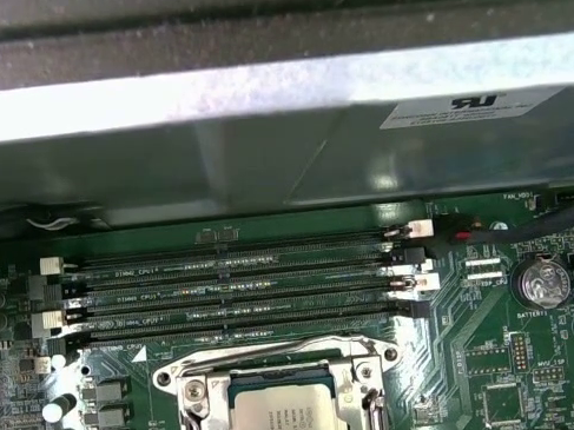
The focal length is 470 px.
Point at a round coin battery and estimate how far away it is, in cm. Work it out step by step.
Position in the image: (542, 280)
Edges: (541, 256), (541, 309)
Size in the image = 309 − 256 = 53 px
Physical size ≈ 2.2 cm
Distance from the camera = focal length × physical size / size in the image = 470 × 2.2 / 53 = 19.5 cm
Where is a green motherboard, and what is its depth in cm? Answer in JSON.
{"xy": [503, 357], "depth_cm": 19.5}
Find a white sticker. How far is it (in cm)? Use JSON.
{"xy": [475, 106], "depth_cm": 8.9}
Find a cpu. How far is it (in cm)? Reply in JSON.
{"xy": [285, 429], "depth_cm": 18.4}
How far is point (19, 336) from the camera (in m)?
0.193
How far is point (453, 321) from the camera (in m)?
0.195
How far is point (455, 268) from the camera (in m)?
0.196
